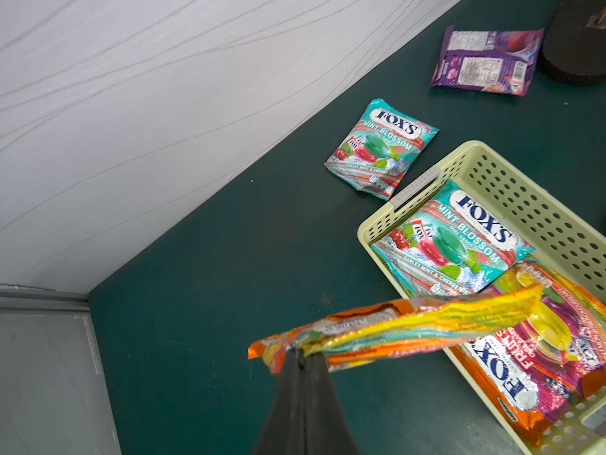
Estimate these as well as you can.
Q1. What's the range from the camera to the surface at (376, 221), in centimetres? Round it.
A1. 35 cm.

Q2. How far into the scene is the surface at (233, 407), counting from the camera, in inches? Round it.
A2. 16 in.

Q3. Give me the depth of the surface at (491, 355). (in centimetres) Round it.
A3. 29 cm.

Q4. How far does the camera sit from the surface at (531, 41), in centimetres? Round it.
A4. 42 cm.

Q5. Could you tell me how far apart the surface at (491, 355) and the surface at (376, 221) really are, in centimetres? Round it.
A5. 19 cm.

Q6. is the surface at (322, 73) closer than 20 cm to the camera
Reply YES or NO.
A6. NO.

